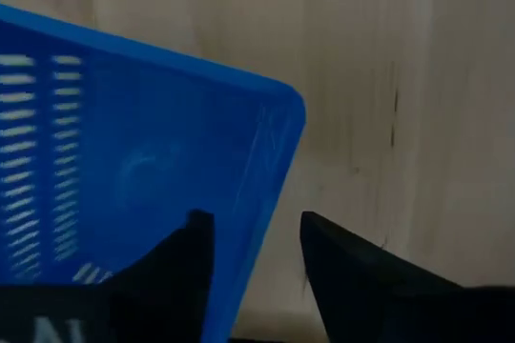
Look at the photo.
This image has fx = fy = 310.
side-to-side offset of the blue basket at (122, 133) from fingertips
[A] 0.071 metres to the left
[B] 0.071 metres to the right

[A] 0.071 metres to the left

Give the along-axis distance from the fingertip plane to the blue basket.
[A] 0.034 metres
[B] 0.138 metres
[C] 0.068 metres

[C] 0.068 metres

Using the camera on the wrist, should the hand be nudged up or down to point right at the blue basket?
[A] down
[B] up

[B] up

